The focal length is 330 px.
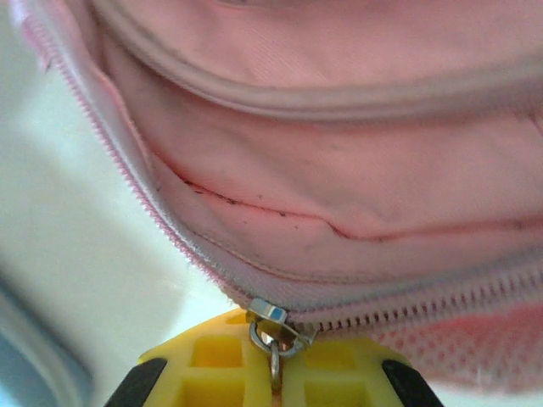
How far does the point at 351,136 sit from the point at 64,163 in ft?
0.631

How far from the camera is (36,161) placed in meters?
0.230

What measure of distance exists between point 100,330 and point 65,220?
0.256 feet

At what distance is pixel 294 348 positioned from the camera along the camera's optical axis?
7.0 centimetres

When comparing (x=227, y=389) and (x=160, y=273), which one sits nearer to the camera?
(x=227, y=389)

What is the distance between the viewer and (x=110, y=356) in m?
0.219

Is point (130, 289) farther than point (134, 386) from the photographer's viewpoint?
Yes

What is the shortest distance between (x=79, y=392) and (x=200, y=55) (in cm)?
22.2

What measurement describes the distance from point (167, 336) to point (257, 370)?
0.171 m

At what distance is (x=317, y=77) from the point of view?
147mm

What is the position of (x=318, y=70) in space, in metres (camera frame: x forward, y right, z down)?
(0.147, 0.022, -0.058)

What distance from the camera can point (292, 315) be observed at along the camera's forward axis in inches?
3.28

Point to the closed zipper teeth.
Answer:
(424, 310)

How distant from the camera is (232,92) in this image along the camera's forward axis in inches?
6.23

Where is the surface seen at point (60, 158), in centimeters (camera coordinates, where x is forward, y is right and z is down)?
(22.5, -14.2, -3.0)

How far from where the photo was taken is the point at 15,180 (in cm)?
23.4

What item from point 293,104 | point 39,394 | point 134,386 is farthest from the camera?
point 39,394

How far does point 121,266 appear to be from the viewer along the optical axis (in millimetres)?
216
